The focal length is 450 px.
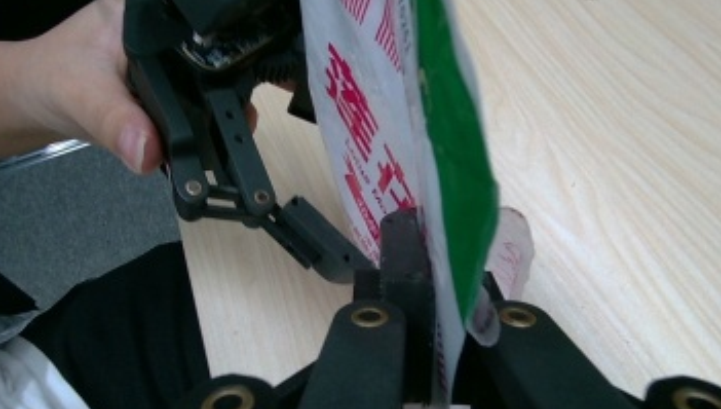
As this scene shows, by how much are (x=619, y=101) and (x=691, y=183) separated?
78 mm

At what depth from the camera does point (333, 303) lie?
0.880 ft

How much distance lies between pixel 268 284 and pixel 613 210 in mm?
224

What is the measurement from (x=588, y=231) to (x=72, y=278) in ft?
3.606

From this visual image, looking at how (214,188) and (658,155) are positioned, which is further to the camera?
(658,155)

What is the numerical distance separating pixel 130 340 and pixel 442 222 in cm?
35.1

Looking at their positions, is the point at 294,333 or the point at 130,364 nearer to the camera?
the point at 294,333

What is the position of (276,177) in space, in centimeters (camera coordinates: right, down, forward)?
(-5.9, -1.9, 32.0)

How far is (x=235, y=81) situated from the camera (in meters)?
0.170

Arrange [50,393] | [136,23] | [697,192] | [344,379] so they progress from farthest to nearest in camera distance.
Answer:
1. [50,393]
2. [697,192]
3. [136,23]
4. [344,379]

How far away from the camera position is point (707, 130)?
297mm

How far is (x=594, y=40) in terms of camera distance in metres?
0.352

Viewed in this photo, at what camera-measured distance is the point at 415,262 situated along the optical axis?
0.084 meters

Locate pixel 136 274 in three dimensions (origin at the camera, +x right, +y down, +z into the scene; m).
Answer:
(-0.193, 0.061, 0.389)

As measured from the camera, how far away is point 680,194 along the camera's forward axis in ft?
0.906

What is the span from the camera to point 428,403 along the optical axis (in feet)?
0.275

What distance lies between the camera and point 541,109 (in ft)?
1.061

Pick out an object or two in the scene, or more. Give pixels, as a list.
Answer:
- bag [397, 126]
